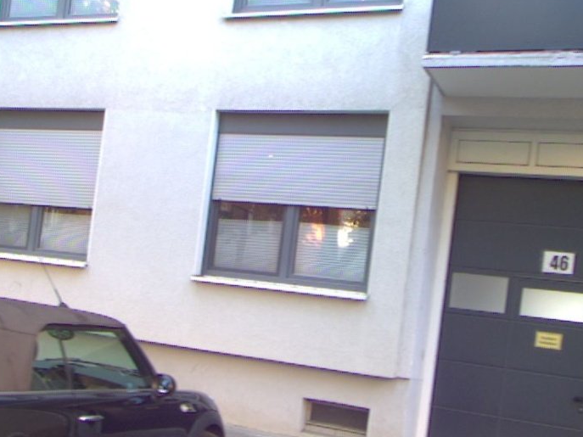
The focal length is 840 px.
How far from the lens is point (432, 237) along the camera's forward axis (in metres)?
9.00

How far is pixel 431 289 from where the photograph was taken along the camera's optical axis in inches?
359

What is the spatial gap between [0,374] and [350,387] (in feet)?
17.9

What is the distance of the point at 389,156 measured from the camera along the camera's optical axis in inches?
356

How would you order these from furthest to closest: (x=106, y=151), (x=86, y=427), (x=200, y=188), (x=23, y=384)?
(x=106, y=151) → (x=200, y=188) → (x=86, y=427) → (x=23, y=384)

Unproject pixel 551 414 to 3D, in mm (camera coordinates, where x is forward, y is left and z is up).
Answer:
(8684, -2715, -1978)

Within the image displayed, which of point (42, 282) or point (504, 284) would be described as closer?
point (504, 284)

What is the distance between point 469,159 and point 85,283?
485 cm

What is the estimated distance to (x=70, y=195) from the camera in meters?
10.8

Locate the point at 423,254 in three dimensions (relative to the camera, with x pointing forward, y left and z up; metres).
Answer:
(8.86, -1.39, -0.38)

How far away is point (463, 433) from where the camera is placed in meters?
8.99

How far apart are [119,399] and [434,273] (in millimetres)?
5069

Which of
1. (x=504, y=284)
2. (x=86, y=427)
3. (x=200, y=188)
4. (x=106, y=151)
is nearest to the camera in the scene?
(x=86, y=427)

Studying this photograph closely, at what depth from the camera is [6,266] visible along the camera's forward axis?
1098 cm

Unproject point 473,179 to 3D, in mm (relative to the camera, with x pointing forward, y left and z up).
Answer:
(9378, -1990, 390)

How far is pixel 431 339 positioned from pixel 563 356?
1390mm

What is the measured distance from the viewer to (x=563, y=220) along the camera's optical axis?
8.95m

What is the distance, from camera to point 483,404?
29.4ft

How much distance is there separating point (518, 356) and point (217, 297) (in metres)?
3.40

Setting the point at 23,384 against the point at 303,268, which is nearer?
the point at 23,384

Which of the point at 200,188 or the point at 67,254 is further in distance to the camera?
the point at 67,254

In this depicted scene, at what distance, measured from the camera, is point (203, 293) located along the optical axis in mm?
9722

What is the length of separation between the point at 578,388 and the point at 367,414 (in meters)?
2.19
